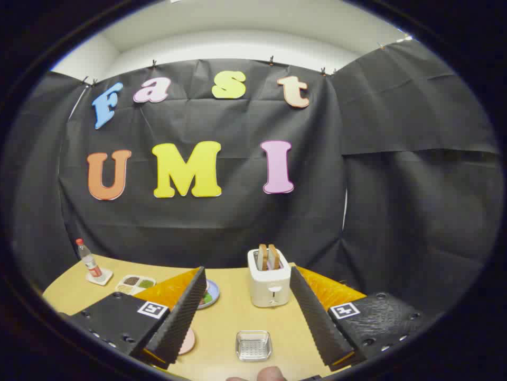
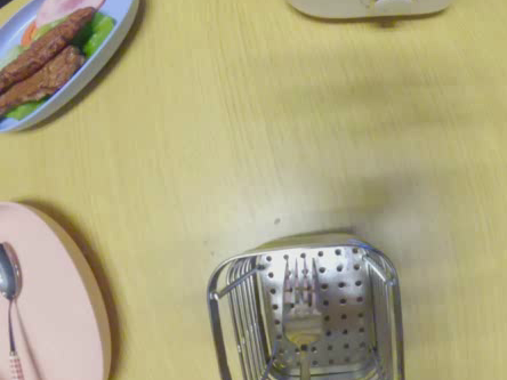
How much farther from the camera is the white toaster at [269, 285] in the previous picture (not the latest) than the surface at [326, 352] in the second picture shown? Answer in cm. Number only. 18.1
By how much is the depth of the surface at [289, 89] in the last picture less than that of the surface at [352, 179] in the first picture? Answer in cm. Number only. 58.4
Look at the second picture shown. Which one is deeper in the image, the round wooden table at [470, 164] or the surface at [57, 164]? surface at [57, 164]
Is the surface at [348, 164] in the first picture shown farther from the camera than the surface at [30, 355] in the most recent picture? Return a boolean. True
